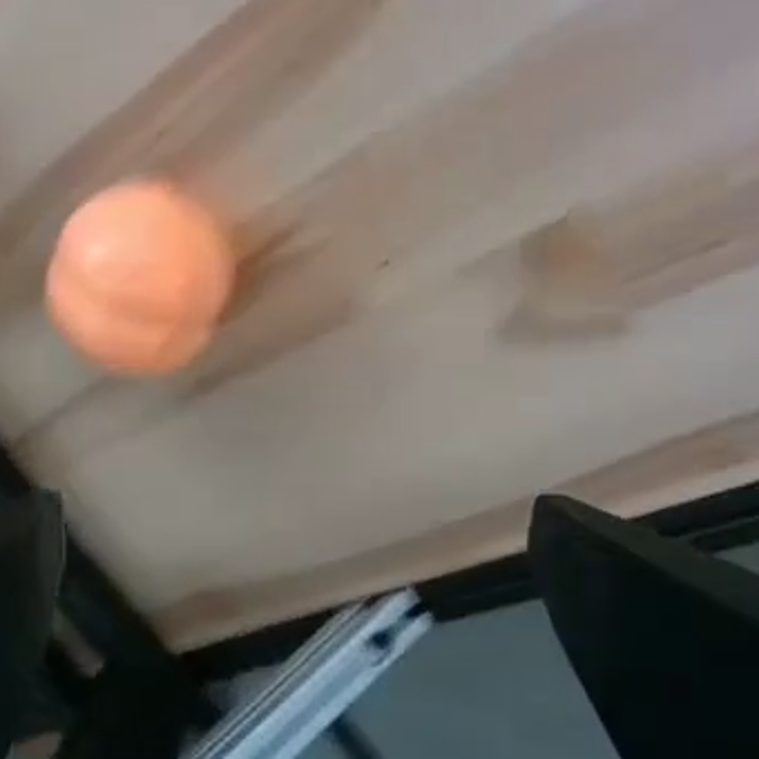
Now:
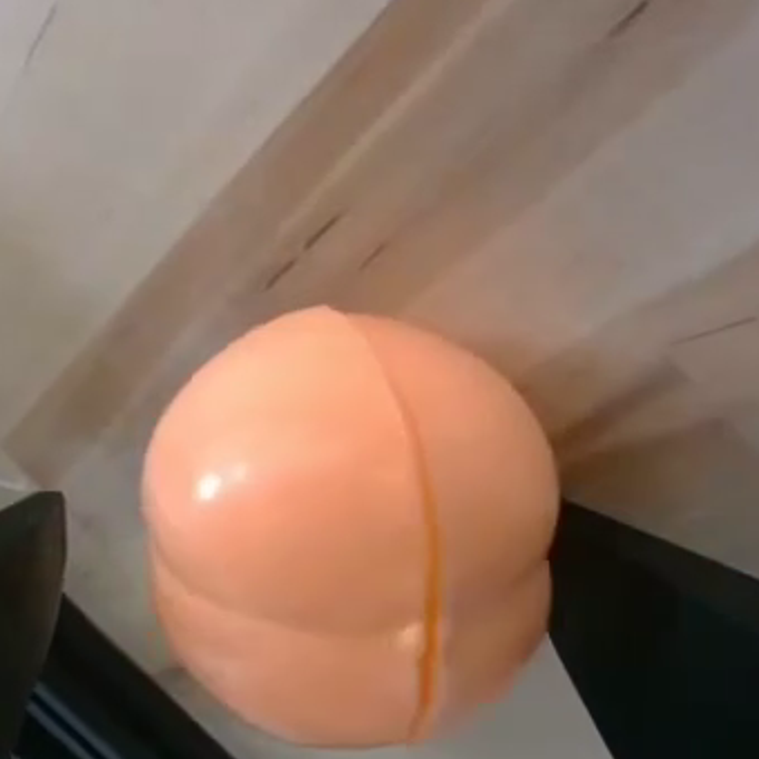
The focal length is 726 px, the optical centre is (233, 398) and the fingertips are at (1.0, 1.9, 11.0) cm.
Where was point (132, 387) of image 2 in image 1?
[41, 216]
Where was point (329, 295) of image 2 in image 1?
[158, 168]
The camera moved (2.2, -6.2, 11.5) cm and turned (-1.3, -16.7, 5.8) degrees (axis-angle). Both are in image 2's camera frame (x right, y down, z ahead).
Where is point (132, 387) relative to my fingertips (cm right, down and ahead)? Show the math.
In image 1: (41, 216)
Lens distortion: small
With the camera's turn undone = (41, 216) rotated by (1.3, 16.7, -5.8) degrees = (239, 214)
Parallax in y = 214 - 387 = -173 px
Pixels from centre = 214 - 398 = -184 px
Depth = (focal length · move down - pixels from centre · move ahead) / parallax = (726 · (-6.2) - (-184) · 11.5) / (-173) = (-4501.2 - (-2116)) / (-173) = -2385.2 / (-173) = 13.8 cm
Right of the camera = (x - centre x) · depth / focal length = (132 - 233) · 13.8 / 726 = -1.9 cm
Down from the camera = (y - centre y) · depth / focal length = (387 - 398) · 13.8 / 726 = -0.2 cm
Offset = (right, down, depth) - fingertips = (-1.9, -0.2, 13.8) - (1.0, 1.9, 11.0) = (-2.9, -2.1, 2.8) cm
Would the fingertips close on that exact spot? no
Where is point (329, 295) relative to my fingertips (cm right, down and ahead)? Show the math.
In image 1: (158, 168)
Lens distortion: small
With the camera's turn undone = (158, 168) rotated by (1.3, 16.7, -5.8) degrees = (347, 146)
Parallax in y = 146 - 295 = -149 px
Pixels from centre = 146 - 398 = -252 px
Depth = (focal length · move down - pixels from centre · move ahead) / parallax = (726 · (-6.2) - (-252) · 11.5) / (-149) = (-4501.2 - (-2898)) / (-149) = -1603.2 / (-149) = 10.8 cm
Right of the camera = (x - centre x) · depth / focal length = (329 - 233) · 10.8 / 726 = 1.4 cm
Down from the camera = (y - centre y) · depth / focal length = (295 - 398) · 10.8 / 726 = -1.5 cm
Offset = (right, down, depth) - fingertips = (1.4, -1.5, 10.8) - (1.0, 1.9, 11.0) = (0.4, -3.4, -0.2) cm
Would the fingertips close on that exact spot? no
